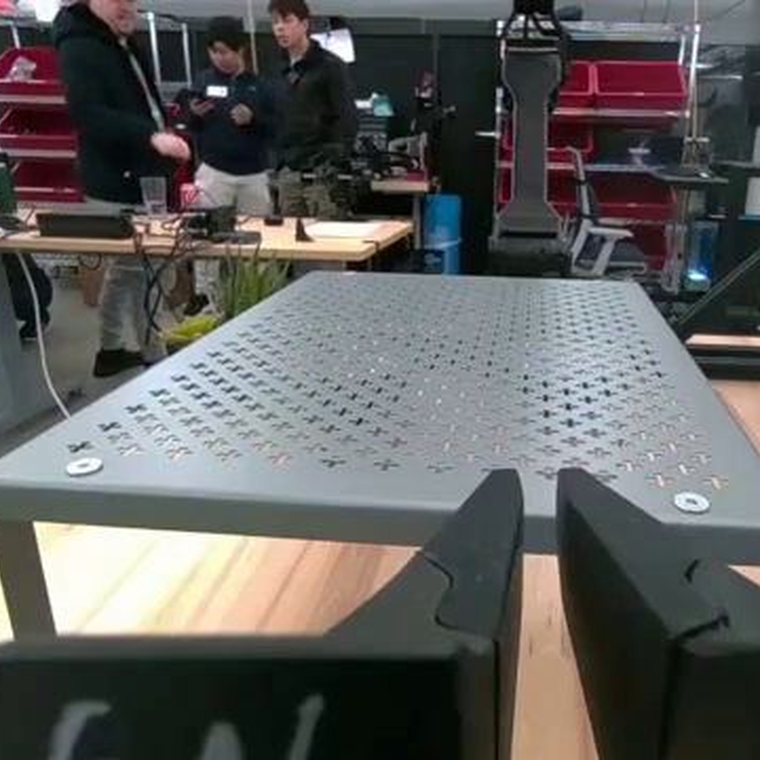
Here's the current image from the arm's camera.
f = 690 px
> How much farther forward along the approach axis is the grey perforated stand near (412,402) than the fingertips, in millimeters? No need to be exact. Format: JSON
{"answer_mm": 135}
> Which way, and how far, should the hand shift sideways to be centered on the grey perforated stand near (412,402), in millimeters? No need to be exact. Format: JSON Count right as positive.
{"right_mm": -35}
